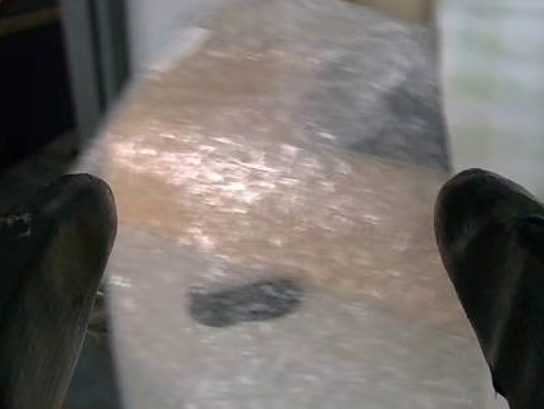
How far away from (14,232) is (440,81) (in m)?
0.162

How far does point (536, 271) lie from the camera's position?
0.073 metres

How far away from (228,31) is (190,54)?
0.072 ft

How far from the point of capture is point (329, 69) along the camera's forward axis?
0.700 feet

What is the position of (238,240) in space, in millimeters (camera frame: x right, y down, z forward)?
(-14, 14, 214)

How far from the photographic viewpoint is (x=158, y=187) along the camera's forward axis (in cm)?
22.2

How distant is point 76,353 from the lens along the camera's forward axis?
0.082m

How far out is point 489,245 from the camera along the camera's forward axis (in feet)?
0.279

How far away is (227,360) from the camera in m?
0.238

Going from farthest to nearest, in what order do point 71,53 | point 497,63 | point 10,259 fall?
1. point 71,53
2. point 497,63
3. point 10,259

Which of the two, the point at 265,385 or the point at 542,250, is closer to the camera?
the point at 542,250

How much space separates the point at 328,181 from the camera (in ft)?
0.638

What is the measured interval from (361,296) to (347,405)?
5.2 cm

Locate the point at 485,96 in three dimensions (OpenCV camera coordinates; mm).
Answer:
(74, -37, 181)

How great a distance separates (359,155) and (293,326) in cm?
7.6

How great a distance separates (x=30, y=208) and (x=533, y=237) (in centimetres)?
7.5

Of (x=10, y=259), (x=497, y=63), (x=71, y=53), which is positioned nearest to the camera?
(x=10, y=259)

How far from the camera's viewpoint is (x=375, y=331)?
0.669ft

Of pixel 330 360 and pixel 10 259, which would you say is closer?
pixel 10 259

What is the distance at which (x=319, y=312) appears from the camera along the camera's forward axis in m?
0.211

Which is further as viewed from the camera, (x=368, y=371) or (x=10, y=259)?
(x=368, y=371)

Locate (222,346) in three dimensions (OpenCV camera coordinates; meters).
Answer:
(-0.022, 0.064, 0.237)

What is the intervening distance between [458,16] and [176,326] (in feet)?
0.596
